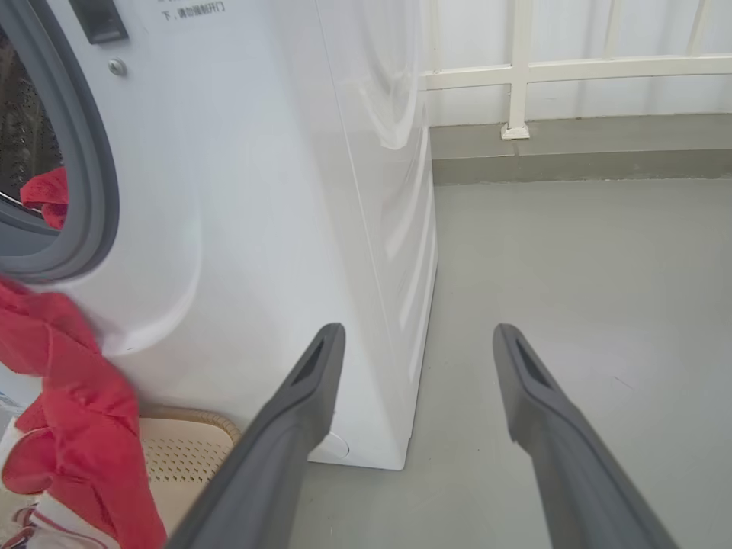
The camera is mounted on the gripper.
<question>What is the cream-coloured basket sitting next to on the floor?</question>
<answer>A white washing machine</answer>
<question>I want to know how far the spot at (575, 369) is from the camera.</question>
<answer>0.525 meters.</answer>
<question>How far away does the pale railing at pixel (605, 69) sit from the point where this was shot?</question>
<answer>0.951 meters.</answer>
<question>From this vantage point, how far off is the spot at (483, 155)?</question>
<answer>1.016 meters.</answer>
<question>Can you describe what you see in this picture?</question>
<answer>Between your two grey gripper fingers is a grey floor beside a white front-loading washing machine with red cloth at its open door, a basket of laundry below and a pale railing behind.</answer>
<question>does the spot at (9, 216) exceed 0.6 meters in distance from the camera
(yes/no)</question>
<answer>No.</answer>
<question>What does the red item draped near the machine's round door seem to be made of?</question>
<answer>Fabric</answer>
